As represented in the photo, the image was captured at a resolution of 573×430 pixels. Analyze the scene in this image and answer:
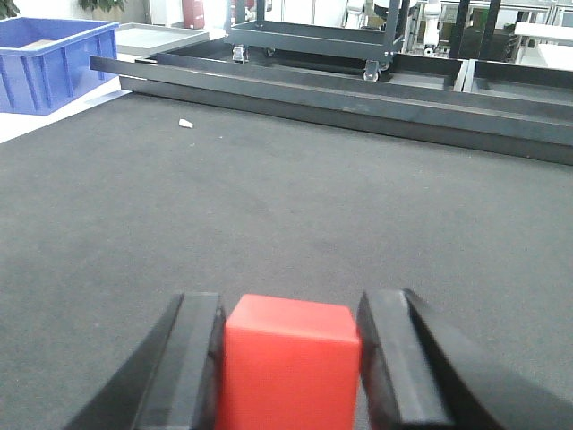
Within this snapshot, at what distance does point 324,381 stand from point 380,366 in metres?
0.016

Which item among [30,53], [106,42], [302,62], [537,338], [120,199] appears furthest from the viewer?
[302,62]

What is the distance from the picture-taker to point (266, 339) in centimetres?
9.9

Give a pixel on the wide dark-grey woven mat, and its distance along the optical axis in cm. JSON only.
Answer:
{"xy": [269, 197], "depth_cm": 73.2}

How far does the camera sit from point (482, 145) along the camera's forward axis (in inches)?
36.04

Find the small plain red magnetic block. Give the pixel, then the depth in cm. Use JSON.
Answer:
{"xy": [289, 367], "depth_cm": 9.9}

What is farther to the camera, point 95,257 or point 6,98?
point 6,98

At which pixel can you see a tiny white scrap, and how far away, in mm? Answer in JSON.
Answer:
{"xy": [185, 123], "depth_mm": 994}

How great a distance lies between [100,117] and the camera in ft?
3.367

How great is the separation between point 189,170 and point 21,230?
0.284 meters

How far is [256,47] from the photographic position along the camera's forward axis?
6.305 ft

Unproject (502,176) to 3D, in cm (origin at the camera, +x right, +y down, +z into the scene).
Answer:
(40.1, -4.5, 82.5)

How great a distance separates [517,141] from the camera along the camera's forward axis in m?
0.888

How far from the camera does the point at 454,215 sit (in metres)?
0.701

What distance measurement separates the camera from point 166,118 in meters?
1.033

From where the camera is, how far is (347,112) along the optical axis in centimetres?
99.2

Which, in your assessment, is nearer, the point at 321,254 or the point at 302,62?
the point at 321,254

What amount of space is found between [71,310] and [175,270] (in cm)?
12.4

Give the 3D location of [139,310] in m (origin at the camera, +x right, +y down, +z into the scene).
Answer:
(-0.165, 0.124, 0.499)

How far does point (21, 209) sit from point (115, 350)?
34.9 centimetres
